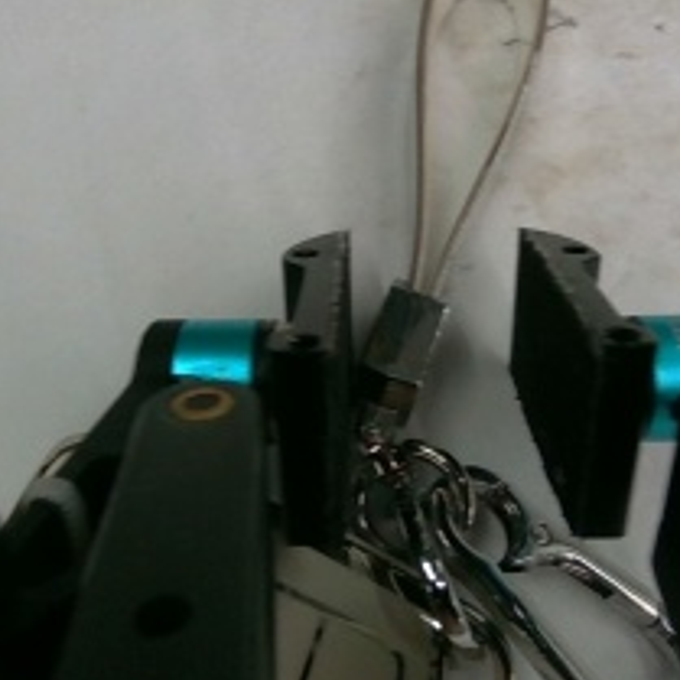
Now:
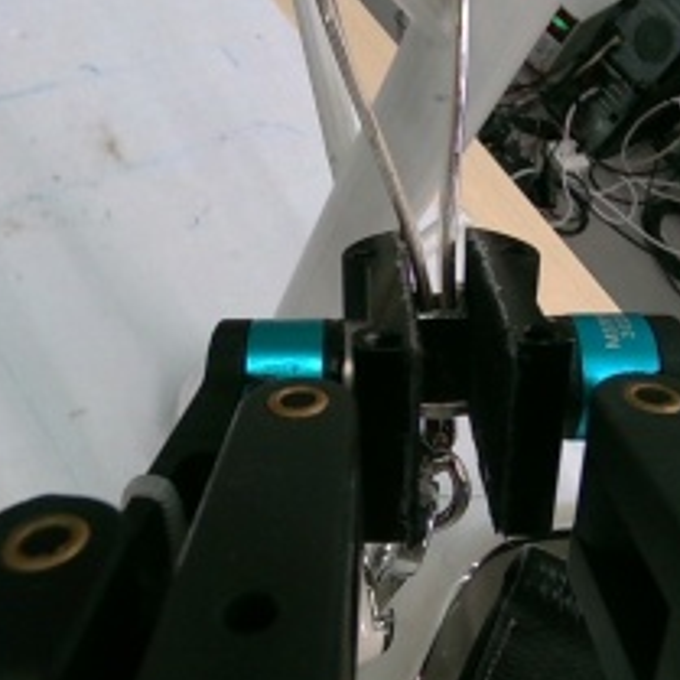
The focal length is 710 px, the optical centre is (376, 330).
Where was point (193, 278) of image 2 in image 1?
out of view
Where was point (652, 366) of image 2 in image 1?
on the gripper
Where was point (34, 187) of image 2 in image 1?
out of view
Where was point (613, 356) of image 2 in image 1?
on the gripper
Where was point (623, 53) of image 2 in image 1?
out of view
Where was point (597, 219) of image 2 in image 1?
out of view
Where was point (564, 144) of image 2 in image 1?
out of view
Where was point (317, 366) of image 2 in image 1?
on the gripper
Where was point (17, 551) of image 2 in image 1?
on the gripper
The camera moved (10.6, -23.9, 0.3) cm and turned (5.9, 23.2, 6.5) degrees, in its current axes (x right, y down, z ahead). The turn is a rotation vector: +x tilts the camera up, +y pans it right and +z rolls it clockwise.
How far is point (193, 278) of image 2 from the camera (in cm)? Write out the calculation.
In image 1: out of view, so can't triangulate
Depth by eye ≈ 28.9 cm
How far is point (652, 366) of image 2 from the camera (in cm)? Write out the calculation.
In image 1: it moves with the camera, so can't triangulate
Depth by eye ≈ 8.7 cm
